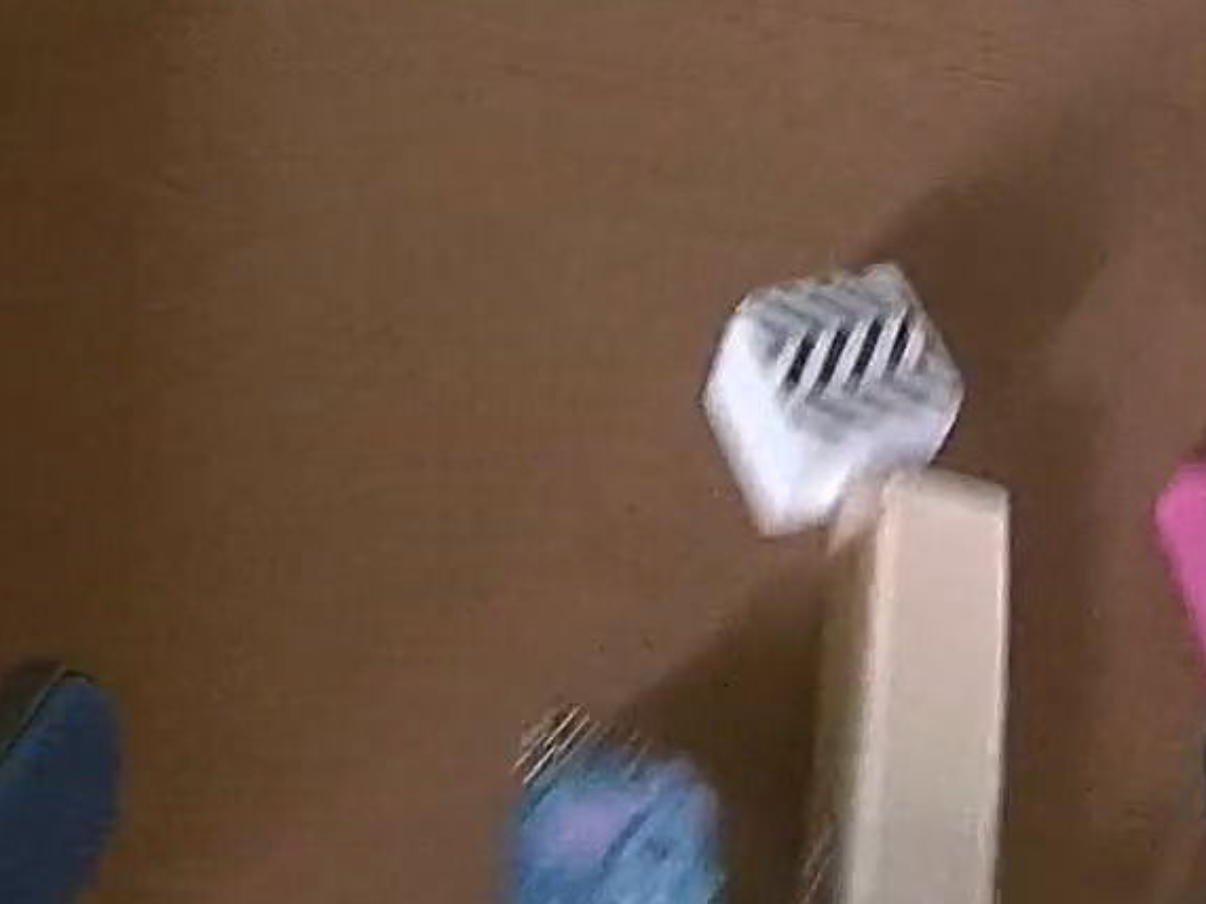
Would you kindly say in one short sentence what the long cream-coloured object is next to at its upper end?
The long cream-coloured object is next to a white block with dark stripes.
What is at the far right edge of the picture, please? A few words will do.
Part of a pink object
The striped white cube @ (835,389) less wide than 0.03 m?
No
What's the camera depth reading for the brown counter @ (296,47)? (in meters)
I'd estimate 0.314 m.
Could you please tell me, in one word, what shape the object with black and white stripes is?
Cube
